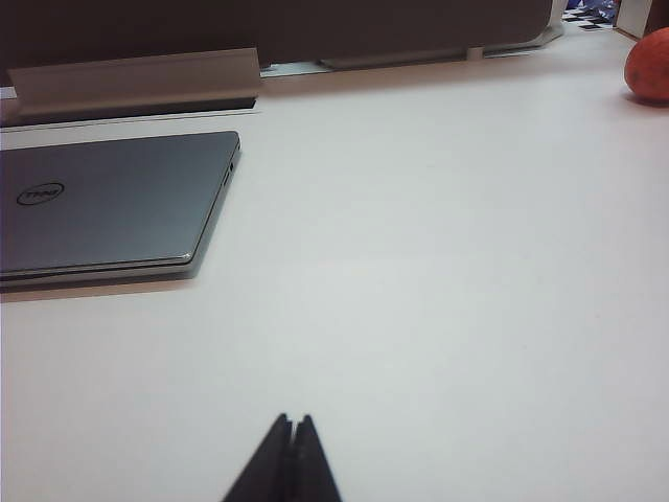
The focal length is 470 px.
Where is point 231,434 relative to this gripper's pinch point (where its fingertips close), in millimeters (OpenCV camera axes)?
(-45, 54, 140)

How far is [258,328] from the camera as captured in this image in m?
0.293

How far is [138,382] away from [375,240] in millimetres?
186

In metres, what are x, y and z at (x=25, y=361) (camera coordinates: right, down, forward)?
(-0.189, 0.067, 0.287)

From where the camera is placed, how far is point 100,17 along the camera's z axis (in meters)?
0.664

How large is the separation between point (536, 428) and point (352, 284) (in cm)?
14.0

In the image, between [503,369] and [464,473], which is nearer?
[464,473]

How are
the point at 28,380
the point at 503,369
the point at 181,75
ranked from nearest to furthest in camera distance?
the point at 503,369, the point at 28,380, the point at 181,75

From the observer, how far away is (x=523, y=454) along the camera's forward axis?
21.6 cm

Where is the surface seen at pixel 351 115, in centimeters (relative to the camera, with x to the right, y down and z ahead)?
(1.3, -16.1, 57.1)

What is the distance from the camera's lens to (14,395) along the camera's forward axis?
0.266 m

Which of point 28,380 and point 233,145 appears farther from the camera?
point 233,145

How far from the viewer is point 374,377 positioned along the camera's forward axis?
0.842 feet

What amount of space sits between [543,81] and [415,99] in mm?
169

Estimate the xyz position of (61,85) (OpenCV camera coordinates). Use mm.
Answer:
(-406, -239, 693)

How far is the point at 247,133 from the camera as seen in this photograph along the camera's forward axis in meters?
0.552

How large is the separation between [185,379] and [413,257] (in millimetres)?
170

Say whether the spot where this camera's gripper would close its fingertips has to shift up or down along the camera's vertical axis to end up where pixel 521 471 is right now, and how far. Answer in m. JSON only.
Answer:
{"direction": "down", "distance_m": 0.060}

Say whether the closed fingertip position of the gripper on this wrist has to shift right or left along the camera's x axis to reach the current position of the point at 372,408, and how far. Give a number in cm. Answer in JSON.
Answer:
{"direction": "right", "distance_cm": 2.5}

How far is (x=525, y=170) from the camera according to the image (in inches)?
16.81

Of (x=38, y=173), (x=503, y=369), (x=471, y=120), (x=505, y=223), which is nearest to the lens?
(x=503, y=369)

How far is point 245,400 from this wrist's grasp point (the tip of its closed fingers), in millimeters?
166

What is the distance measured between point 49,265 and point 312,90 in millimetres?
434

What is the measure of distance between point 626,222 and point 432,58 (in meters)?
0.458

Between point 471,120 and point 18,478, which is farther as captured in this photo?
point 471,120

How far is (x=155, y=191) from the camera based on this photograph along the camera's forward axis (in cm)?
40.8

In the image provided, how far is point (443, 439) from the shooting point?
0.225 meters
